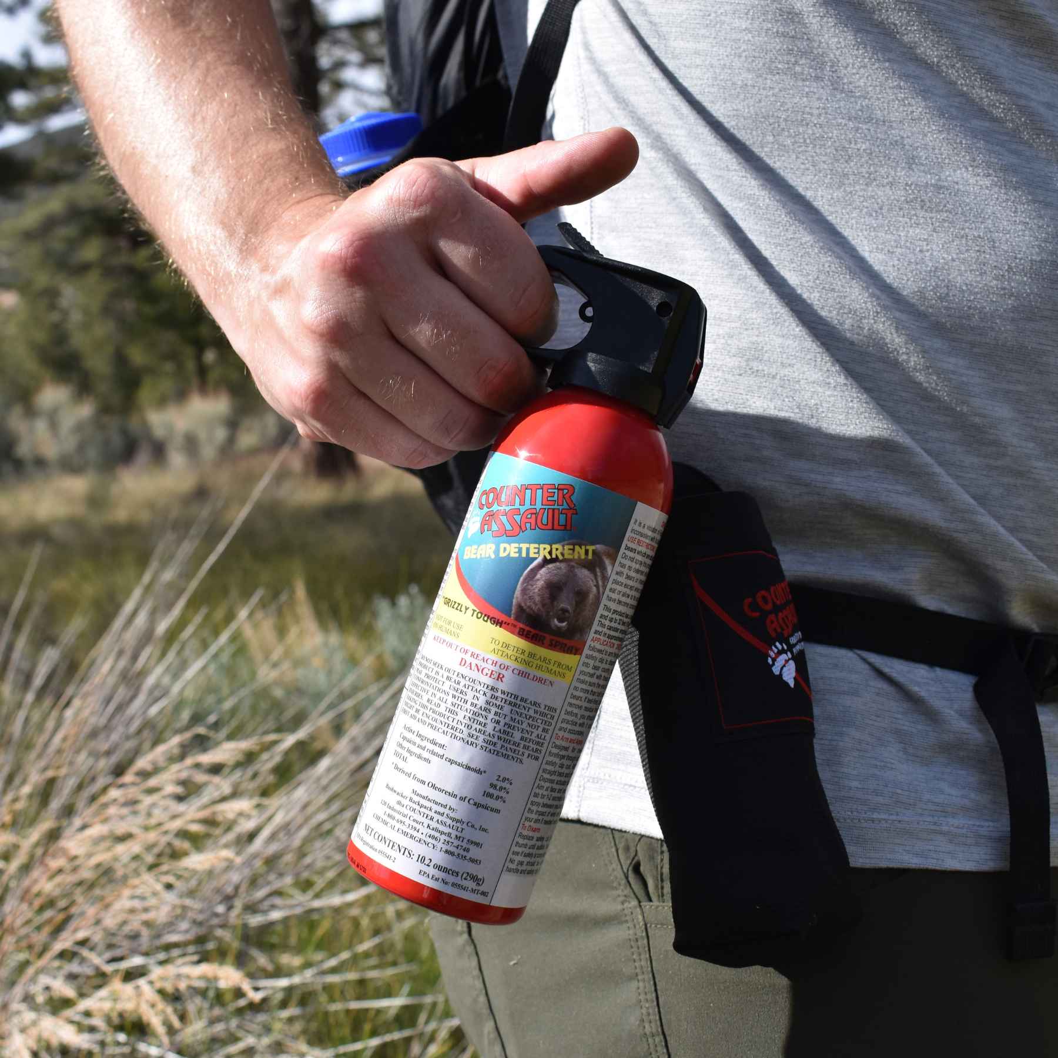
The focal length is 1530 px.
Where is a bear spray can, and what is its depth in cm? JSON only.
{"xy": [532, 605], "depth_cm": 48.9}
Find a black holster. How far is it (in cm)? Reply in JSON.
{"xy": [731, 740], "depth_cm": 50.7}
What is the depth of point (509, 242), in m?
0.477
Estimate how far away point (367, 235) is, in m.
0.469
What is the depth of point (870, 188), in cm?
54.3
